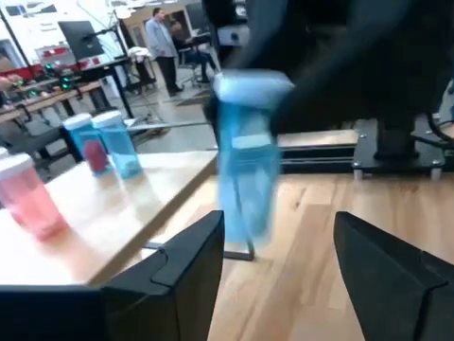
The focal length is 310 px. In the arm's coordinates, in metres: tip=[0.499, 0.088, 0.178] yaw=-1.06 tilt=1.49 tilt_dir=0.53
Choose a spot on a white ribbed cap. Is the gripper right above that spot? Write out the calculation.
White ribbed cap: at (8, 167)
Spot straight below the gripper: below the image
Gap right in the image ≈ -0.182 m
Gap up in the image ≈ 0.101 m
Image right, in the arm's axes = (cos(yaw), sin(yaw)) = (cos(-1.06), sin(-1.06)) = (0.489, -0.872)
Image up, in the arm's axes = (-sin(yaw), cos(yaw)) = (0.872, 0.489)
Move = gap right · image right + gap up · image up = -0.182 · (0.489, -0.872) + 0.101 · (0.872, 0.489) = (-0.001, 0.208) m
Target = tip + move = (0.499, 0.088) + (-0.001, 0.208) = (0.498, 0.296) m
Distance to move = √((-0.001)² + 0.208²) = 0.208 m
Lined up (within 0.02 m)? 0.208 ≥ 0.02, so no
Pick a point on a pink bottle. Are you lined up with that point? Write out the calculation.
Pink bottle: at (23, 195)
Spot straight below the gripper: below the image
Gap right in the image ≈ -0.183 m
Gap up in the image ≈ 0.099 m
Image right, in the arm's axes = (cos(yaw), sin(yaw)) = (cos(-1.06), sin(-1.06)) = (0.489, -0.872)
Image up, in the arm's axes = (-sin(yaw), cos(yaw)) = (0.872, 0.489)
Move = gap right · image right + gap up · image up = -0.183 · (0.489, -0.872) + 0.099 · (0.872, 0.489) = (-0.003, 0.208) m
Target = tip + move = (0.499, 0.088) + (-0.003, 0.208) = (0.496, 0.296) m
Distance to move = √((-0.003)² + 0.208²) = 0.208 m
Lined up (within 0.02 m)? 0.208 ≥ 0.02, so no
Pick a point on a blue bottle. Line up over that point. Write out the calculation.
Blue bottle: at (109, 124)
Spot straight below the gripper: below the image
Gap right in the image ≈ -0.147 m
Gap up in the image ≈ 0.184 m
Image right, in the arm's axes = (cos(yaw), sin(yaw)) = (cos(-1.06), sin(-1.06)) = (0.489, -0.872)
Image up, in the arm's axes = (-sin(yaw), cos(yaw)) = (0.872, 0.489)
Move = gap right · image right + gap up · image up = -0.147 · (0.489, -0.872) + 0.184 · (0.872, 0.489) = (0.089, 0.218) m
Target = tip + move = (0.499, 0.088) + (0.089, 0.218) = (0.588, 0.306) m
Distance to move = √(0.089² + 0.218²) = 0.235 m
Lined up to begin with (within 0.02 m)? 0.235 ≥ 0.02, so no
